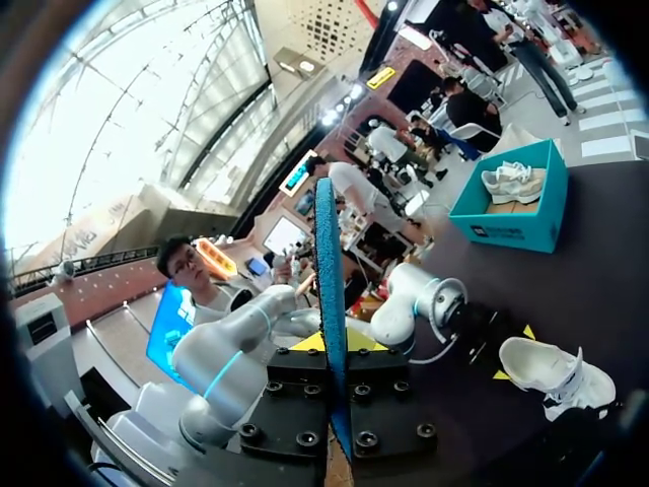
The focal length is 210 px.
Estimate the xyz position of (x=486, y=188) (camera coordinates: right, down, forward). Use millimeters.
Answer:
(573, -239, 666)

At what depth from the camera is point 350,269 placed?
2.762 m

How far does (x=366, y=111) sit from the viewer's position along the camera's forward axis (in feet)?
19.103

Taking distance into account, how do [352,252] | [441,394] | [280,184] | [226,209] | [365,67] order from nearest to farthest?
[441,394]
[352,252]
[365,67]
[226,209]
[280,184]

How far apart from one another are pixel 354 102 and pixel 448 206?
5.401m

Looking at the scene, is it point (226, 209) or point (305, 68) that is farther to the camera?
point (226, 209)

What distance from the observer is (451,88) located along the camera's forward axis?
1.450 meters

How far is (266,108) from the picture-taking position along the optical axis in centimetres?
558.4

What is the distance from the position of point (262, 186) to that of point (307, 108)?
129.25 inches

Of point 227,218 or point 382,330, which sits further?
point 227,218

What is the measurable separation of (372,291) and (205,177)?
20.026 feet

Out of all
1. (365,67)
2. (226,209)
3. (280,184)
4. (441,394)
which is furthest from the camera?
(280,184)

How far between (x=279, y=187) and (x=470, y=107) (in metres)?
6.885

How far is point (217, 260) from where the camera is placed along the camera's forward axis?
4.577 m

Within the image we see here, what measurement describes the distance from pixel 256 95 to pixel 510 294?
7.323 metres

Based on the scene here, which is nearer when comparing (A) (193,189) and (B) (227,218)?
(A) (193,189)

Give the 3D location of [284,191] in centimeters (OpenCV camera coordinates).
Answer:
(-194.9, -206.9, 721.9)

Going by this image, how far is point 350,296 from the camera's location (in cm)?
251.0

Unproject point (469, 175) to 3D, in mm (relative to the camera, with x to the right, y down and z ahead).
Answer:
(1799, -1035, 2443)

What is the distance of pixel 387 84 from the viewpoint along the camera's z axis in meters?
4.957

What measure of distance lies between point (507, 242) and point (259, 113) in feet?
23.955

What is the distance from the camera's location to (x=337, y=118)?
6369 mm

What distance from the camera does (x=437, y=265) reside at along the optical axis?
2.615ft
